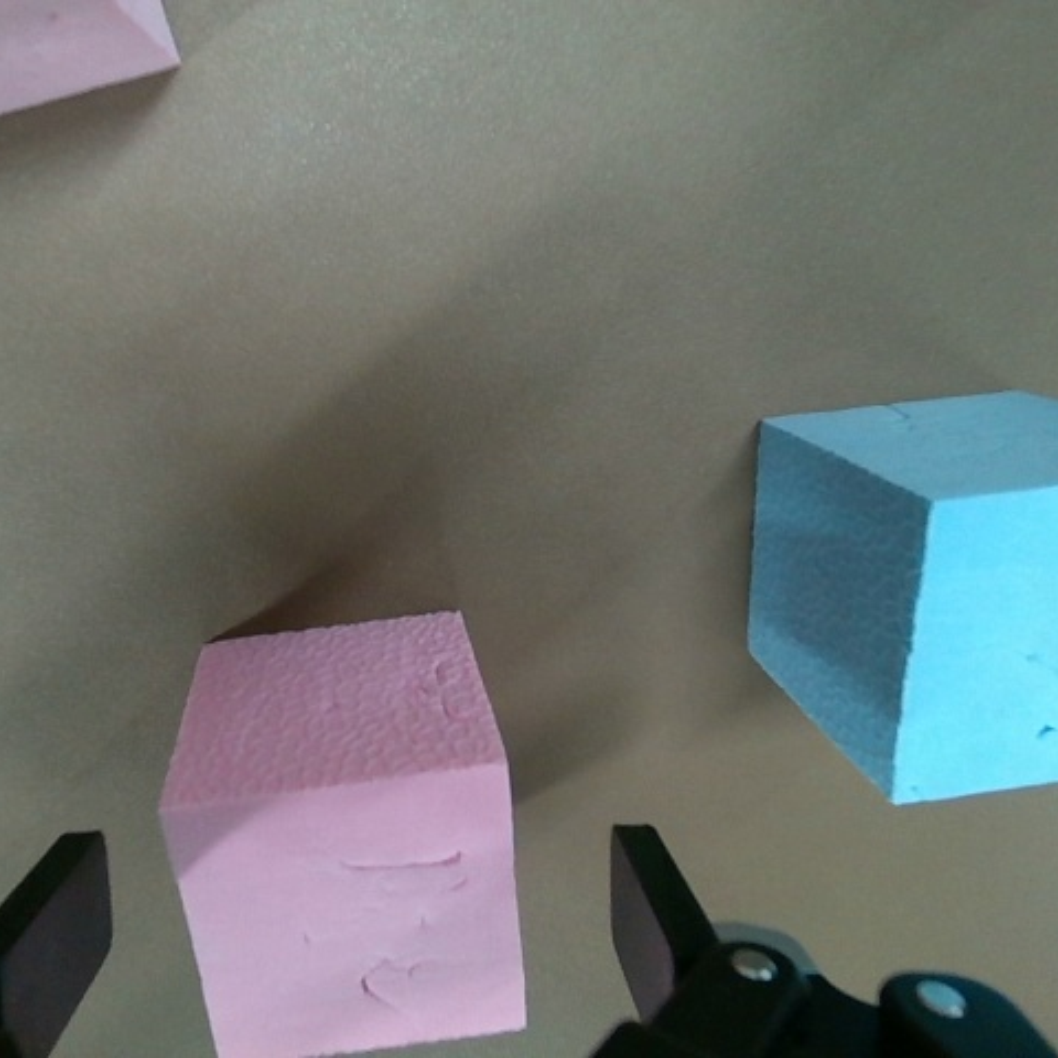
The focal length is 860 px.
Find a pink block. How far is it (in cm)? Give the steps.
Location: (336, 799)
Edges: (174, 861), (510, 818)
Apparent span = sqrt((510 - 174)^2 + (861 - 818)^2) = 339 px
Real span ≈ 5.7 cm
Distance = focal length * real span / apparent span = 860 * 5.7 / 339 = 14.5 cm
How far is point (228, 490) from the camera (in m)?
0.180
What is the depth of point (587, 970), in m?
0.238
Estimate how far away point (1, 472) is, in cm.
17.5
